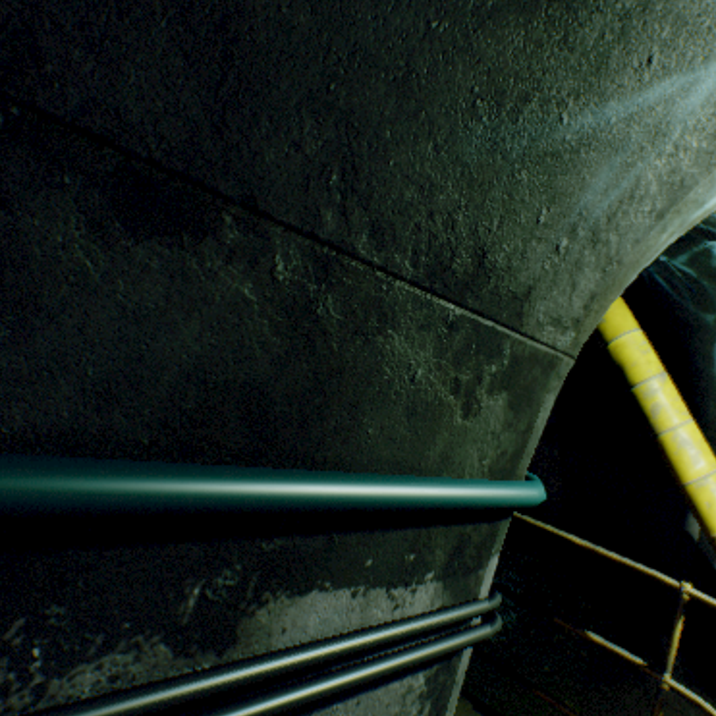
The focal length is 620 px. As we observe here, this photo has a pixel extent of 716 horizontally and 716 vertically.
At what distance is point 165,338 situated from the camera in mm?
1354

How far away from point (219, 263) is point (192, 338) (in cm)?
17

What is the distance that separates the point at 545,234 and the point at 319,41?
1.08m

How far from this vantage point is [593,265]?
230 centimetres

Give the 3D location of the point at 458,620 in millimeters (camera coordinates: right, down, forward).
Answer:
(399, 989, 2387)

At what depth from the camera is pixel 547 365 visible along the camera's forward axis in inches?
97.1

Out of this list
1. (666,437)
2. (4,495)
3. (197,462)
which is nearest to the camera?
(4,495)

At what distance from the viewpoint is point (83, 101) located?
3.57 ft

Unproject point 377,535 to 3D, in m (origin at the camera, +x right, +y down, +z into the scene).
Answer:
(0.08, 0.56, 2.04)

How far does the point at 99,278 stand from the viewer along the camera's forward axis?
1228 mm

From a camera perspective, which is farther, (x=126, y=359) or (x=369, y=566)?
(x=369, y=566)

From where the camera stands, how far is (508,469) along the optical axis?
2.54 metres

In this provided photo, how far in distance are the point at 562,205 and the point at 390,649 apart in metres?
1.65

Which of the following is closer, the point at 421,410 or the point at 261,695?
the point at 261,695

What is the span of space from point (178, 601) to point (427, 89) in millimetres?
1354

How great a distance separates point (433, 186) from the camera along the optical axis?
1625 millimetres

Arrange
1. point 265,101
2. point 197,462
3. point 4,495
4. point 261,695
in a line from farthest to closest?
point 261,695
point 197,462
point 265,101
point 4,495

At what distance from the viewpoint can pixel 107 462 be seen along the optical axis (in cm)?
125

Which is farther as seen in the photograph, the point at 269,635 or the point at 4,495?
the point at 269,635

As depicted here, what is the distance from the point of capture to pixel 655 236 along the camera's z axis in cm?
240

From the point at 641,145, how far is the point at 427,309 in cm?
95

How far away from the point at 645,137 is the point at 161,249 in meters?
1.59

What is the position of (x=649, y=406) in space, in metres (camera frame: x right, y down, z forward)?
(2.73, 0.44, 5.47)
